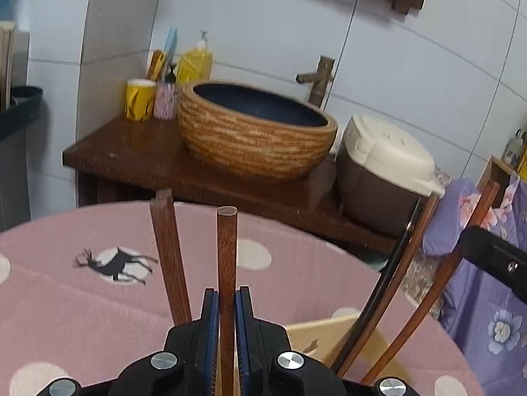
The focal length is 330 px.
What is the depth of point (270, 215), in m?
0.647
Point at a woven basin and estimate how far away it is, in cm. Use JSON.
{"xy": [258, 133], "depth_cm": 60.9}
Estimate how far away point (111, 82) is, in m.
0.776
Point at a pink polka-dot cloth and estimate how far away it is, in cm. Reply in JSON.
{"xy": [12, 326], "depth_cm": 29.0}
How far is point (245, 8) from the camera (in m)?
0.851
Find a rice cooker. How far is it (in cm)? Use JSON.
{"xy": [381, 175], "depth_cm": 56.0}
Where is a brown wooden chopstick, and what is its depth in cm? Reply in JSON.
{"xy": [226, 261], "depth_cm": 11.8}
